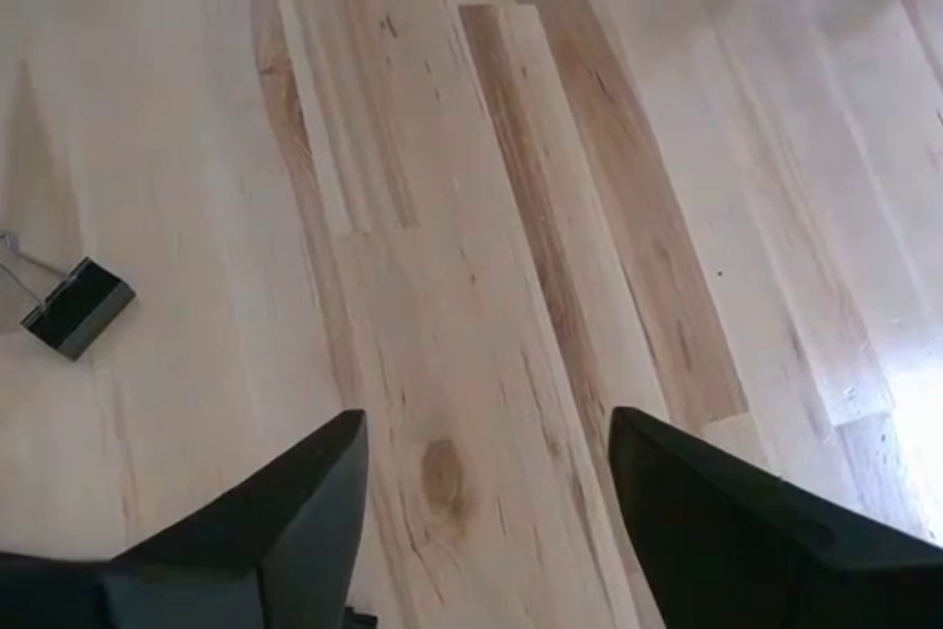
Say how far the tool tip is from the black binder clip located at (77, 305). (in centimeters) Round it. The gap is 17 cm.
